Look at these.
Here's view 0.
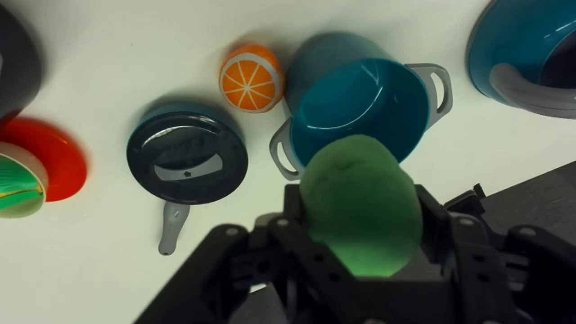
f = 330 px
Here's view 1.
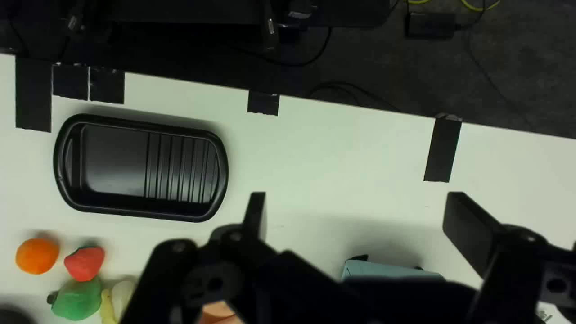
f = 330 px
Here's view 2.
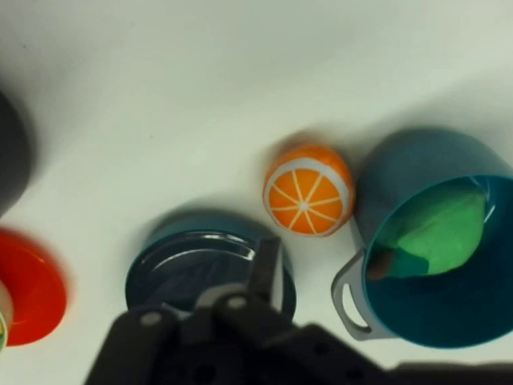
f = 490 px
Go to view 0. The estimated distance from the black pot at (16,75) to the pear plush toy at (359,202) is 24.6 centimeters.
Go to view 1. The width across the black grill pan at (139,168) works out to 15.0 centimeters.
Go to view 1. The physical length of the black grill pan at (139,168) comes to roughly 25.8 centimeters.
